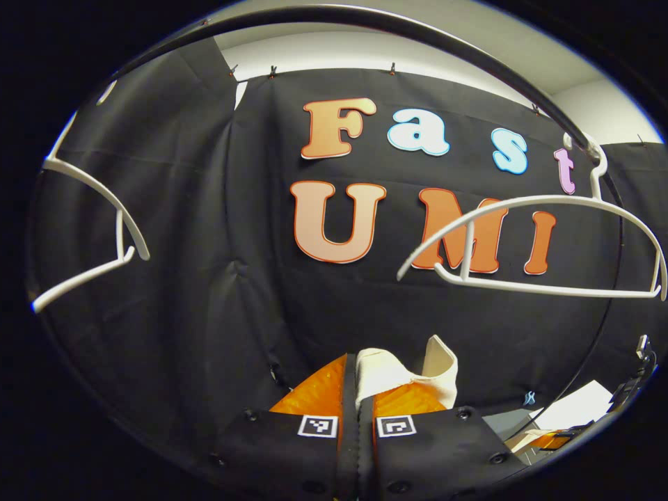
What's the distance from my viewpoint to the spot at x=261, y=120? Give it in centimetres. It's about 76.1 cm away.
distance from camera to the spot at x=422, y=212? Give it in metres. 0.693 m.
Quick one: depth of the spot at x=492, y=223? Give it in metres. That's 0.626 m.
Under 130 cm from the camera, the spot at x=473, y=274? Yep.
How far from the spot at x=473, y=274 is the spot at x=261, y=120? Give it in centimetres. My estimate is 108.8 cm.
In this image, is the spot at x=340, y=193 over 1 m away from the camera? Nope.
